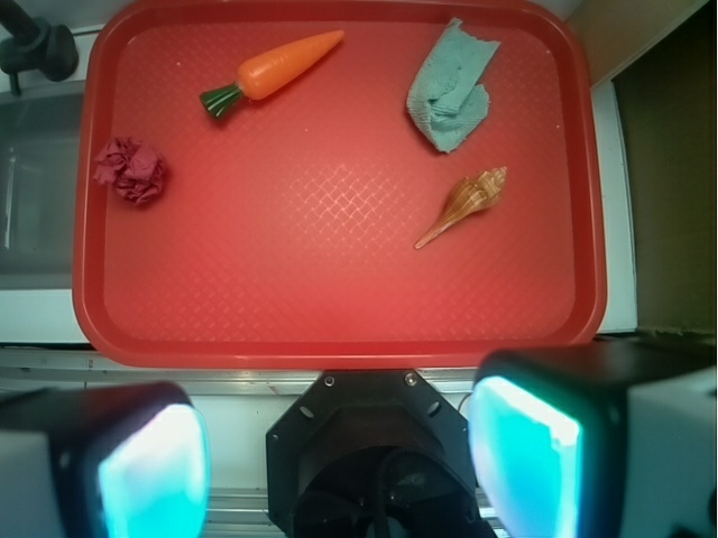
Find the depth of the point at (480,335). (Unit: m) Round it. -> 0.29
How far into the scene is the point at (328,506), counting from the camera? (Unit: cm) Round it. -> 19
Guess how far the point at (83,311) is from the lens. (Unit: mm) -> 270
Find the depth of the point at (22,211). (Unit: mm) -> 287
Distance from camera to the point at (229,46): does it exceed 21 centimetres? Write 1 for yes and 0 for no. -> 1
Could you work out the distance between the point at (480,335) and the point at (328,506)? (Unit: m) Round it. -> 0.17
